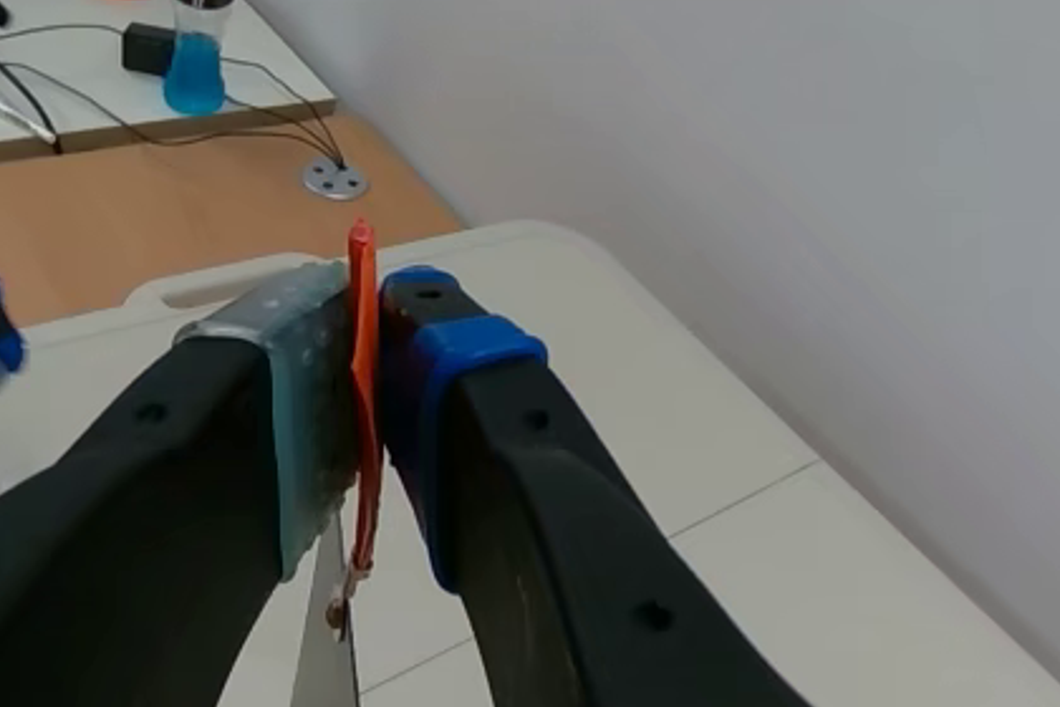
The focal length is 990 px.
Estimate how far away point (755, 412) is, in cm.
64.8
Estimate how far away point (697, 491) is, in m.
0.583
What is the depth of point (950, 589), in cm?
57.1
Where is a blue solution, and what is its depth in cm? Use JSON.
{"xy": [193, 87], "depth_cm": 111.0}
